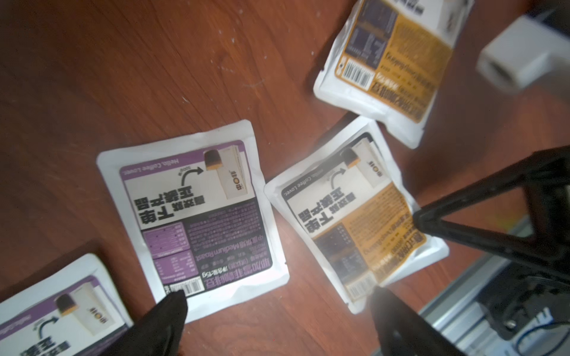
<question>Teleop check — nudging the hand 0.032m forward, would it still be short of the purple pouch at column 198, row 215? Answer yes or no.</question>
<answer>Yes</answer>
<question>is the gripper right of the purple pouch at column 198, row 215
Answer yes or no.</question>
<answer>Yes</answer>
